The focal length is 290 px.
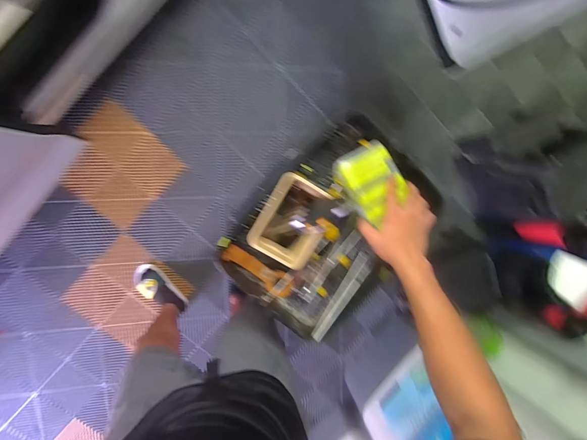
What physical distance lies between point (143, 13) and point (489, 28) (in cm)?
116.5

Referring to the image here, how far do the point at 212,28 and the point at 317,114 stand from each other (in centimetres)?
55.5

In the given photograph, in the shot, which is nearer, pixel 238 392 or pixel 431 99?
pixel 238 392

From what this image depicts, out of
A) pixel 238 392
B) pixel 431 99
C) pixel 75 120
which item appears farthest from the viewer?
pixel 431 99

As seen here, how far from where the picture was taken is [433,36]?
1110mm

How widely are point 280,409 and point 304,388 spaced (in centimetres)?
105.9

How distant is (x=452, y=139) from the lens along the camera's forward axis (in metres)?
1.369

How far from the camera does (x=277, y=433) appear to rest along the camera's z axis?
0.431 m

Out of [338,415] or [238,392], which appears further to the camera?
[338,415]

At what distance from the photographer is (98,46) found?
3.150ft

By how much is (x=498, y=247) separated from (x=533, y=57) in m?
0.921

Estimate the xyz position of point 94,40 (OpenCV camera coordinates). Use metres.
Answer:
(-0.654, -0.591, 0.939)

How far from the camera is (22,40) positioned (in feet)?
2.580

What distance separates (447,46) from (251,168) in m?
0.891

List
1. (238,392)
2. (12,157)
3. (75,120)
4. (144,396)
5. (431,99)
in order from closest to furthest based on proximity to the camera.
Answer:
(238,392)
(144,396)
(12,157)
(75,120)
(431,99)

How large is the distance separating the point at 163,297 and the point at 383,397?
98.8cm

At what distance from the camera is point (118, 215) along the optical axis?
123.6cm

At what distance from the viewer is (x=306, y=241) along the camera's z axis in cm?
56.9

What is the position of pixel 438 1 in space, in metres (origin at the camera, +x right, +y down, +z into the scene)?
(0.516, -0.777, 1.018)

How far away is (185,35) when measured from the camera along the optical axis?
1.150 m

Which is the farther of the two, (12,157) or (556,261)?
(556,261)

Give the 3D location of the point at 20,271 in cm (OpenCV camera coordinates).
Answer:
(-110.8, 20.8, 116.2)

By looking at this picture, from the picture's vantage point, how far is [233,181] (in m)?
1.281
